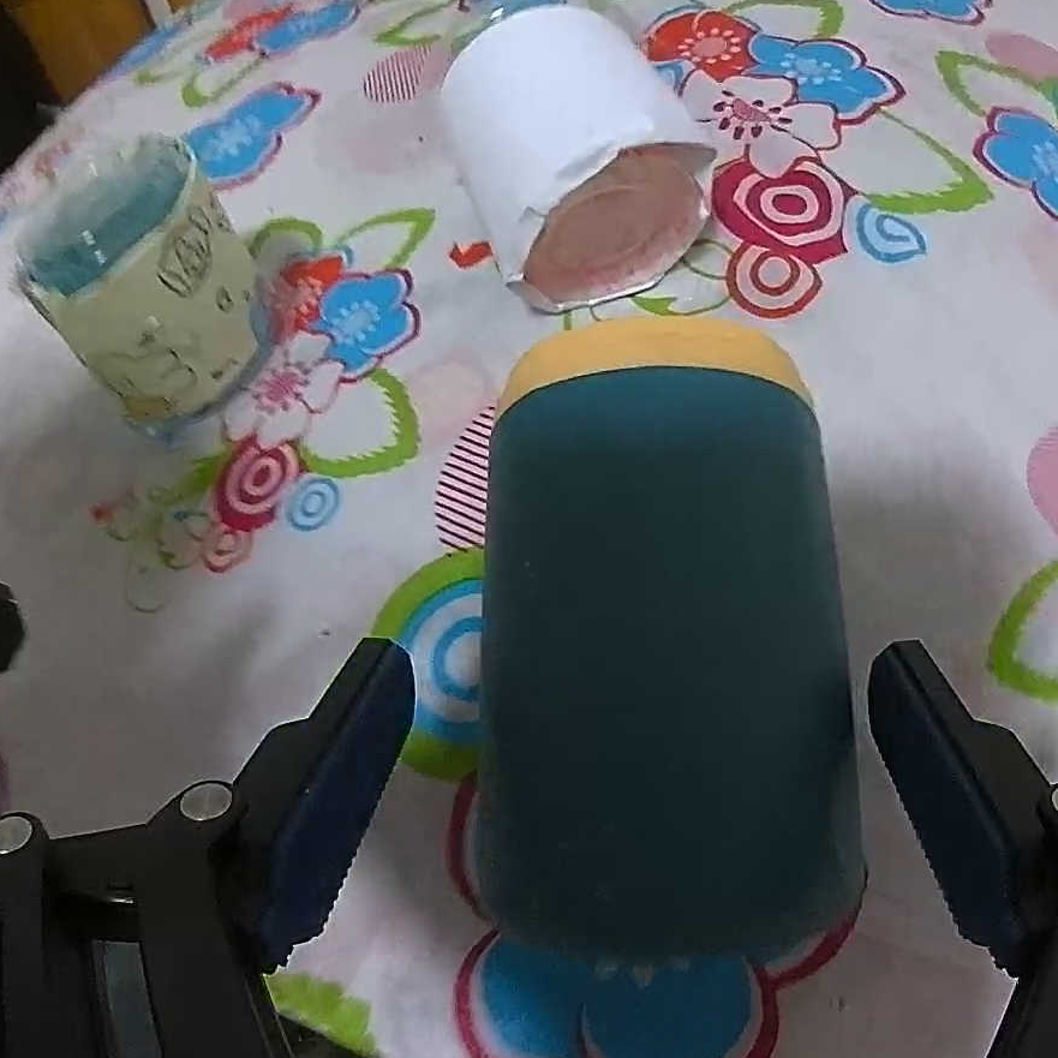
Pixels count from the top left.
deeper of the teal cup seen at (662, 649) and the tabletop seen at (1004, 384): The tabletop.
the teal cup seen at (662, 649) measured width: 61 millimetres.
